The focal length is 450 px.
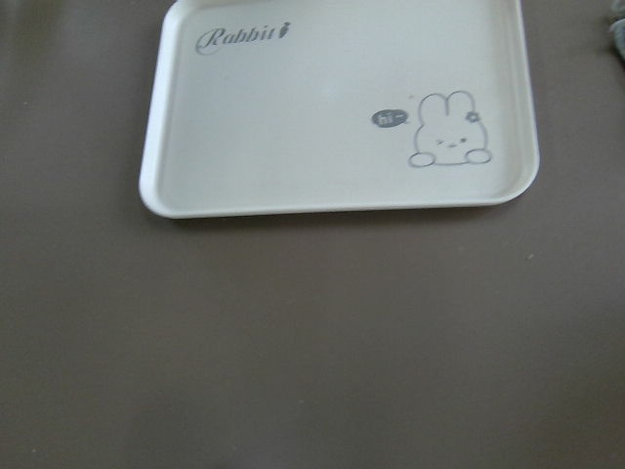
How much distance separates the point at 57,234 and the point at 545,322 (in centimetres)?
38.7

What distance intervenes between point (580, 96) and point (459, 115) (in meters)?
0.091

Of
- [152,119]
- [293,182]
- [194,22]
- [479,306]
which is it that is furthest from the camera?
[194,22]

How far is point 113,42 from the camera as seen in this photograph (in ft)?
1.428

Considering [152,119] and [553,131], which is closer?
[553,131]

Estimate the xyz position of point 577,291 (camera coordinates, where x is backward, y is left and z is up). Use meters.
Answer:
(-0.304, -0.178, -0.040)

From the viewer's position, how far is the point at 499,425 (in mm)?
289

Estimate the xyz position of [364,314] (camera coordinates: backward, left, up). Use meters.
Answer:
(-0.323, -0.036, -0.058)

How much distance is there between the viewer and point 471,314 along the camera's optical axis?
0.311m

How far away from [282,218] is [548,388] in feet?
0.715

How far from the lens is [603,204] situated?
0.318m

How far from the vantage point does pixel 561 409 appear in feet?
0.939

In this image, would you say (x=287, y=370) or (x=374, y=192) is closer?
(x=287, y=370)

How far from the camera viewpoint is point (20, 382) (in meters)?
0.350

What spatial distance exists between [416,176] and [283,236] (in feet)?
0.367

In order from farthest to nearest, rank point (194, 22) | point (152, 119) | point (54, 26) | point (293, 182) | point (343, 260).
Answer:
point (54, 26)
point (194, 22)
point (152, 119)
point (293, 182)
point (343, 260)

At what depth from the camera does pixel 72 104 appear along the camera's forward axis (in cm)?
42.2

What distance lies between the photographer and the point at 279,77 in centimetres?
39.1

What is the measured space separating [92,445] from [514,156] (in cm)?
37.5

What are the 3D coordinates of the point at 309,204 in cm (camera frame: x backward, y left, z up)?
(-35.2, 0.4, 2.2)

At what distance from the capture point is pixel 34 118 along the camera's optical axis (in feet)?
1.392

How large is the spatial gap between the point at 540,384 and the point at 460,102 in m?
0.214
